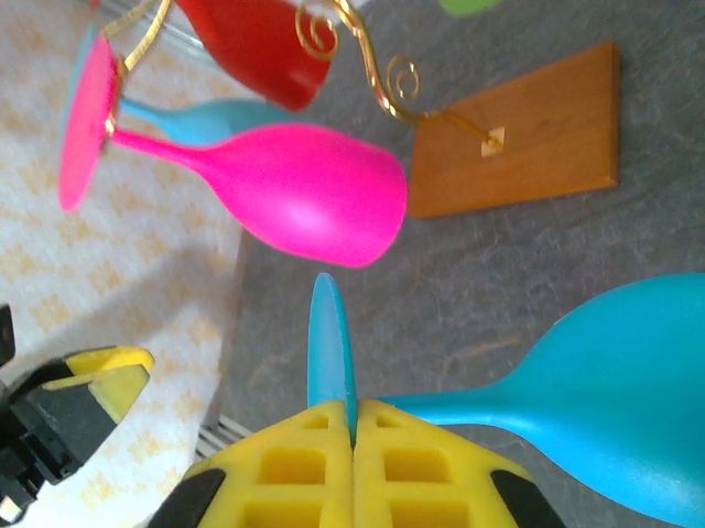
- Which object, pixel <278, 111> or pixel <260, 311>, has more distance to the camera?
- pixel <260, 311>
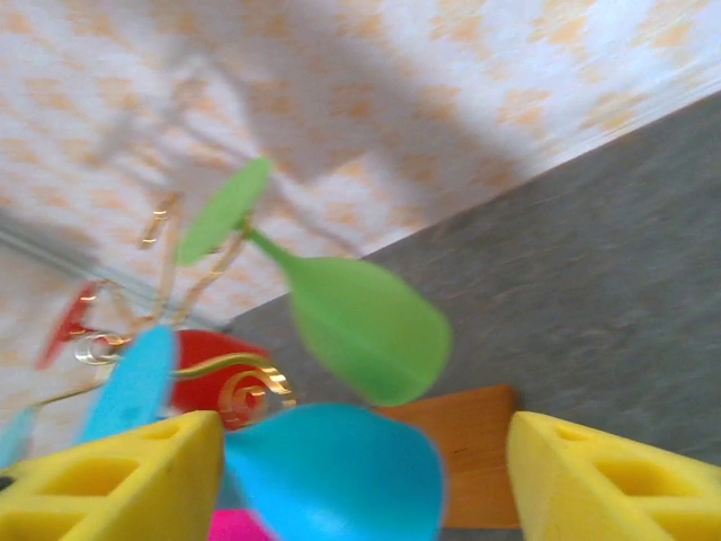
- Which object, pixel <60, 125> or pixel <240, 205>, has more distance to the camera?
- pixel <60, 125>
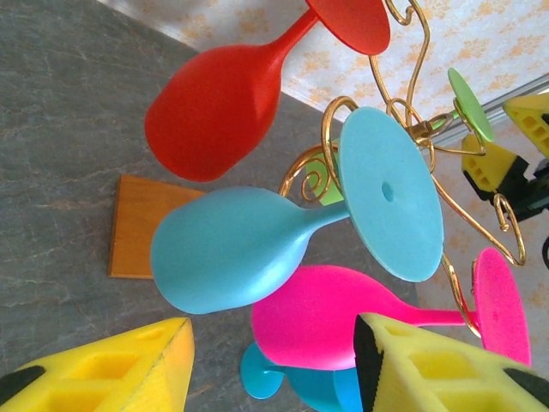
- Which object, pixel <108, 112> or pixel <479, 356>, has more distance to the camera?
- pixel <108, 112>
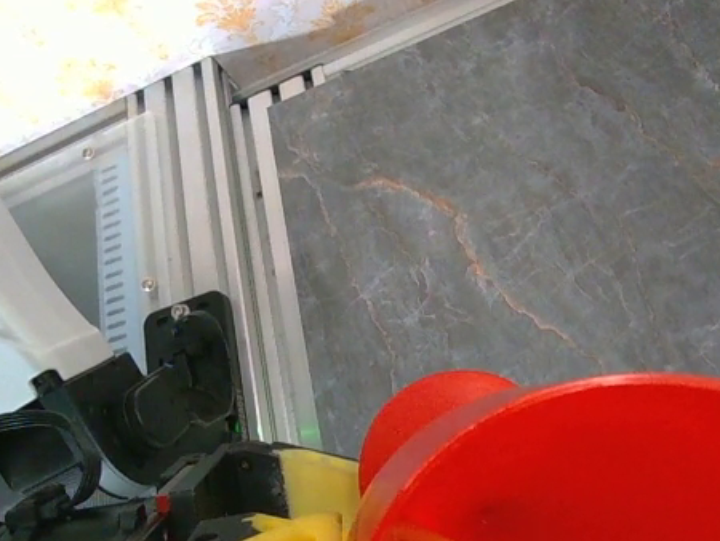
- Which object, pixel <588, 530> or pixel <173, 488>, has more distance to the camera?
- pixel <173, 488>
